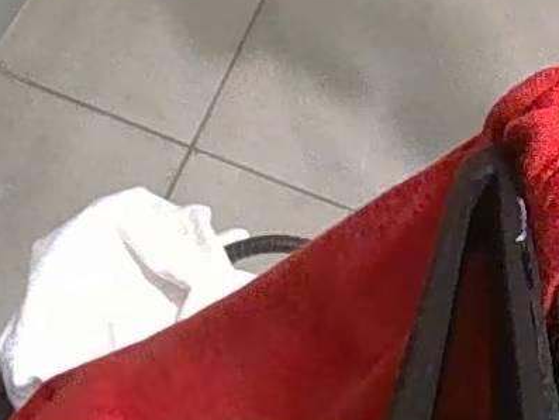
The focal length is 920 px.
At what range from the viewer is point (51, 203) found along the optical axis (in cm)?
119.0

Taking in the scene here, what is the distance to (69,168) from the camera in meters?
1.220

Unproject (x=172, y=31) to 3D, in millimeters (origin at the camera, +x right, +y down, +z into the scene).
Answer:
(-145, -251, 1326)

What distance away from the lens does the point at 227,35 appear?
1.326m

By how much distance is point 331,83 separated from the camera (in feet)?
4.236

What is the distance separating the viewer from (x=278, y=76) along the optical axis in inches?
50.96

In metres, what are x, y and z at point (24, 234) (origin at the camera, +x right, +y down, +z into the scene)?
(-0.300, 0.029, 1.167)

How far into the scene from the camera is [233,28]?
4.373ft

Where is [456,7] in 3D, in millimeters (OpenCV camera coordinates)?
(275, -315, 1389)

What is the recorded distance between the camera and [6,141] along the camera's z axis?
1235 millimetres

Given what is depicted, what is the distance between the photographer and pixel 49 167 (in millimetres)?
1221

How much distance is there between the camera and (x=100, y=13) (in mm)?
1334
